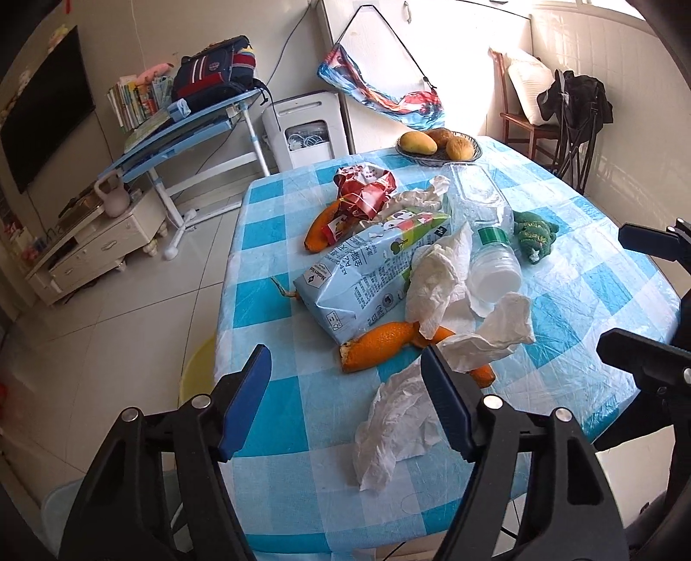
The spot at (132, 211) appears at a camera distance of 99 centimeters.
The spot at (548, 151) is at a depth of 107 centimeters.
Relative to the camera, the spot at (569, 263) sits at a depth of 20 centimeters.
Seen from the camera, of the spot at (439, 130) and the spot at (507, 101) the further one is the spot at (507, 101).
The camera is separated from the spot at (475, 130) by 119 centimeters.
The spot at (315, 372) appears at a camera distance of 18 centimeters.
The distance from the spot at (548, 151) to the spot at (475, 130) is 47 centimeters.
